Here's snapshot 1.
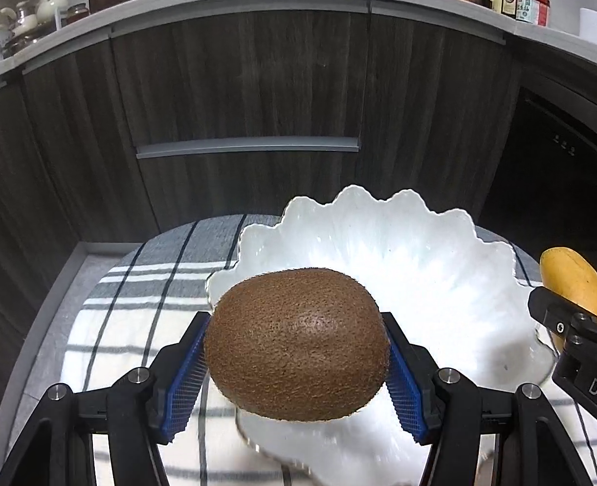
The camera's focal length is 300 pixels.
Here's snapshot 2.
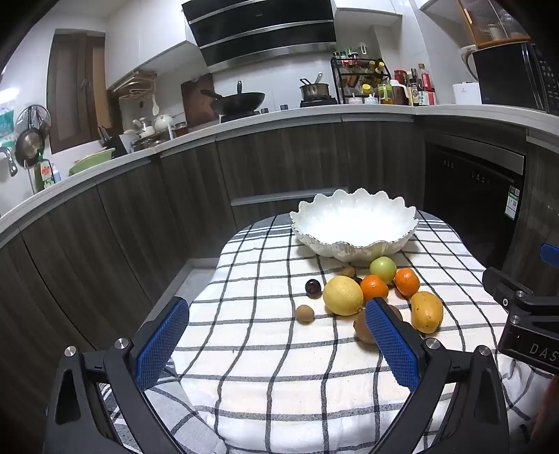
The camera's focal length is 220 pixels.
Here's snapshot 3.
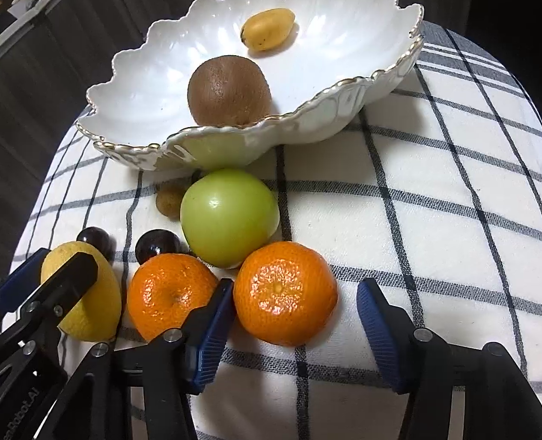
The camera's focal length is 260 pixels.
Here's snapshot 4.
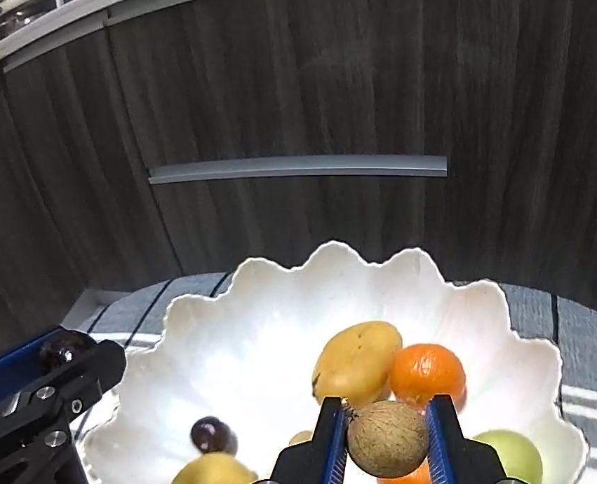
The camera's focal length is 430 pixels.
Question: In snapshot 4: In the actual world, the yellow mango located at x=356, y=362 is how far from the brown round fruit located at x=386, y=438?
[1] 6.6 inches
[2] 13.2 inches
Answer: 1

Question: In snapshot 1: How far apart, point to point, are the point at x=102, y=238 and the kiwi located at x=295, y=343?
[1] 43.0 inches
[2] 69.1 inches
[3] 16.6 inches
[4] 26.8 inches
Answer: 1

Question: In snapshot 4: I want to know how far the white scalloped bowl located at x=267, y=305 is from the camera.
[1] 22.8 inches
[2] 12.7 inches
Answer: 2

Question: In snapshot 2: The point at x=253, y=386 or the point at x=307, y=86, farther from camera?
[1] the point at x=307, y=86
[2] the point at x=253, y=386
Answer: 1

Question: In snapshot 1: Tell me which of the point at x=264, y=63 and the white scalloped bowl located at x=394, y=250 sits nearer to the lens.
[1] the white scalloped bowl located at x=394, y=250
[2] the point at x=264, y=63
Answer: 1

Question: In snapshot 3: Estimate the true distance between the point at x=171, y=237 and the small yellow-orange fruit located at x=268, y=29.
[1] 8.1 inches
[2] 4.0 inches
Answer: 1

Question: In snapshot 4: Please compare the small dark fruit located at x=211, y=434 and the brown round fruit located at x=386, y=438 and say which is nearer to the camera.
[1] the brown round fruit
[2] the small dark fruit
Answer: 1

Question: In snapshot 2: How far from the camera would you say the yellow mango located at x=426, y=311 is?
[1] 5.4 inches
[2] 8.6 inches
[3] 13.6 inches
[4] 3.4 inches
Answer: 2

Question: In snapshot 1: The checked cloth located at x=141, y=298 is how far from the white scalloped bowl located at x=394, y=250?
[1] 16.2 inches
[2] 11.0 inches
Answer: 2

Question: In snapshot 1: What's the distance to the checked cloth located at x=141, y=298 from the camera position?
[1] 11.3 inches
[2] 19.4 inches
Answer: 1

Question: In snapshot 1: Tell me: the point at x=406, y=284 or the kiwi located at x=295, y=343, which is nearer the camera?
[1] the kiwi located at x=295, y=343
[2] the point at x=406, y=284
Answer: 1

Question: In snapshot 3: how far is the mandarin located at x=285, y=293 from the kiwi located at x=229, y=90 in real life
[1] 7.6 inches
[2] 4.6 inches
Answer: 2

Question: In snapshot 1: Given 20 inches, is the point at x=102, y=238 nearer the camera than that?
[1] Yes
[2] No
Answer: 2

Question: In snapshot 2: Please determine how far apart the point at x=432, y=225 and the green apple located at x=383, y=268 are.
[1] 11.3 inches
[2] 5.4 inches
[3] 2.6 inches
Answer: 1

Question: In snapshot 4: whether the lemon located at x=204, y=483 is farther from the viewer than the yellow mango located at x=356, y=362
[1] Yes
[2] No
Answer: 2

